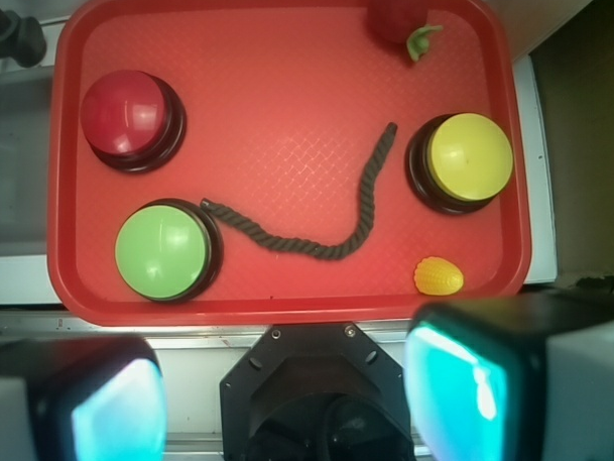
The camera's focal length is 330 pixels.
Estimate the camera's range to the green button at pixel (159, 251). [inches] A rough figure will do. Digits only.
9
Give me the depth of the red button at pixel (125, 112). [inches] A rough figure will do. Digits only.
10
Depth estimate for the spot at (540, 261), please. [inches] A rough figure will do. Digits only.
12
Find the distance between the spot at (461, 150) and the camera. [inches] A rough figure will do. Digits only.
10
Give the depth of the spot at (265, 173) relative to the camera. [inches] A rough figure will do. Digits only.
11
